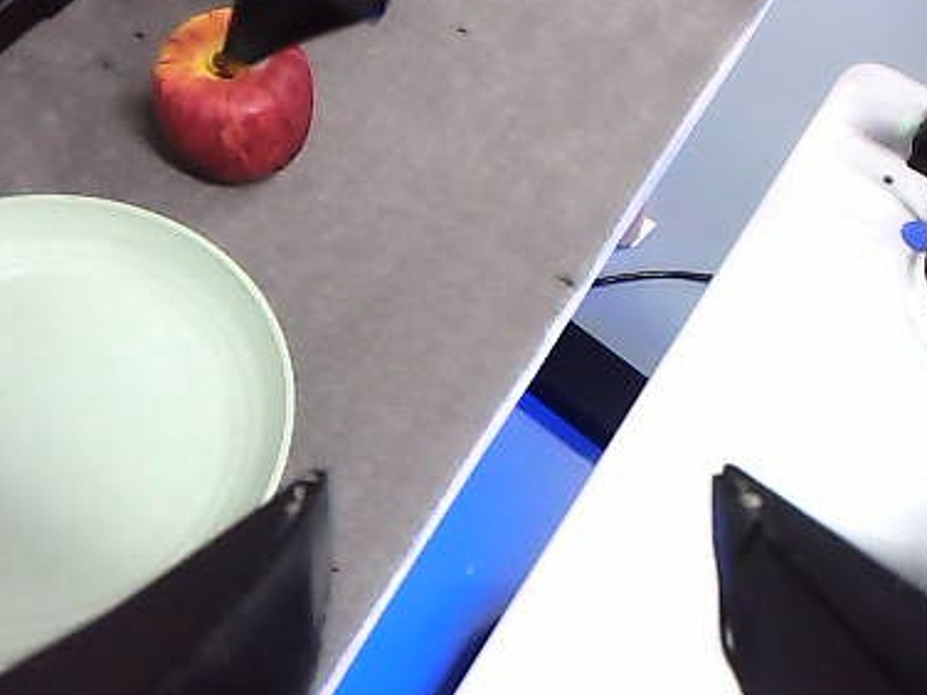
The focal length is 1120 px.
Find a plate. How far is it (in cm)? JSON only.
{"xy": [25, 400], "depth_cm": 45.7}
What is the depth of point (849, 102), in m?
0.621
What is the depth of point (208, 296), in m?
0.482
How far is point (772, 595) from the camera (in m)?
0.109
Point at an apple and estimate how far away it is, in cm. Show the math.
Pixel: (235, 124)
Edge pixels: (158, 60), (305, 141)
Size in the image = sqrt((305 - 158)**2 + (141 - 60)**2) = 168 px
True size ~ 7.2 cm
Distance from the camera = focal length * true size / size in the image = 1120 * 7.2 / 168 = 48.0 cm
